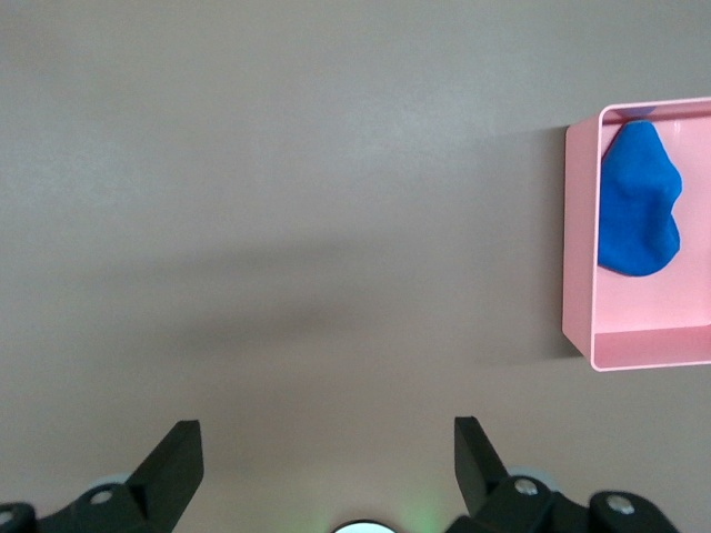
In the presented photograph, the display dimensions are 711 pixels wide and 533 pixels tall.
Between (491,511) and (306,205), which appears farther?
(306,205)

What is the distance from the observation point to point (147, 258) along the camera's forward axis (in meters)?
0.619

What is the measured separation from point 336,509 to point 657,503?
0.522 m

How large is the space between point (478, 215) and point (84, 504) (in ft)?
1.862

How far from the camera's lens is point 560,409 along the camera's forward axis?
66.1 centimetres

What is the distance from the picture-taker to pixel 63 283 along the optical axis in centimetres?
62.9

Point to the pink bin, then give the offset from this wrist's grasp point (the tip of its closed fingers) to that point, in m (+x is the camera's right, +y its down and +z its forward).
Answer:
(581, 243), offset (0.296, -0.091, 0.383)

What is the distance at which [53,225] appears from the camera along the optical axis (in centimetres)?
61.1

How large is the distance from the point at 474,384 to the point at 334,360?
0.216 m

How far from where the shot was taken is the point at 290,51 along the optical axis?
0.560 meters

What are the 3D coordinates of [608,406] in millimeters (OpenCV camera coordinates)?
(387, 215, 659)

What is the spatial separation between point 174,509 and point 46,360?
2.231ft

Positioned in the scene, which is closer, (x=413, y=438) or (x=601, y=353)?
(x=601, y=353)

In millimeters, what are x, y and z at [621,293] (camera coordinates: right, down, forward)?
(383, 37, 619)

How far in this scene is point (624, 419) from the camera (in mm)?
663

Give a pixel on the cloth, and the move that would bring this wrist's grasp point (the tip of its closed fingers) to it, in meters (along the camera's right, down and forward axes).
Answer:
(638, 201), offset (0.367, -0.145, 0.378)

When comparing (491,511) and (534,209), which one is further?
(534,209)

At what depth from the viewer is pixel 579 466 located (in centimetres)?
68.0

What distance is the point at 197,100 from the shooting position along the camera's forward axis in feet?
1.884
